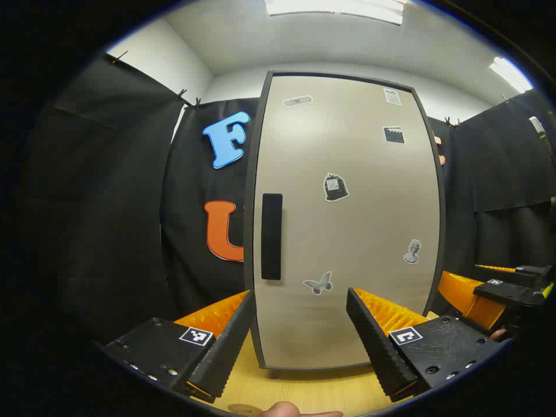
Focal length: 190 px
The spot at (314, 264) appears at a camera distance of 11.0 inches.
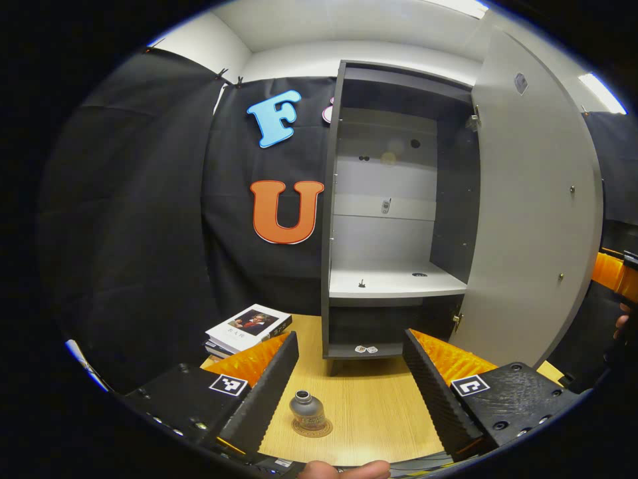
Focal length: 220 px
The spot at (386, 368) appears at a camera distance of 19.6 inches.
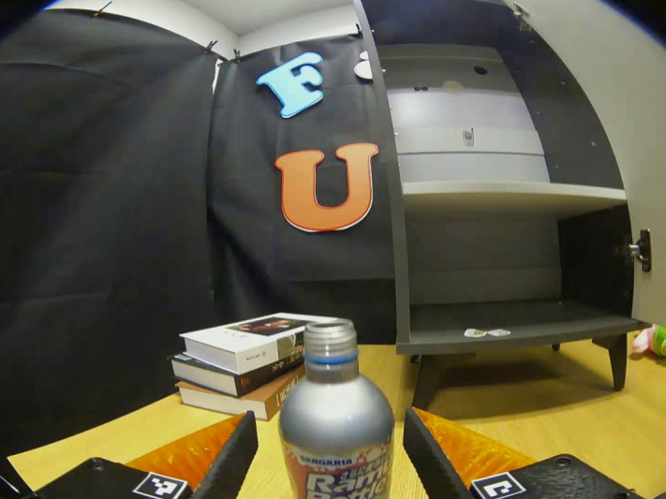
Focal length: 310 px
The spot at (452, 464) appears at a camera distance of 3.0 inches.
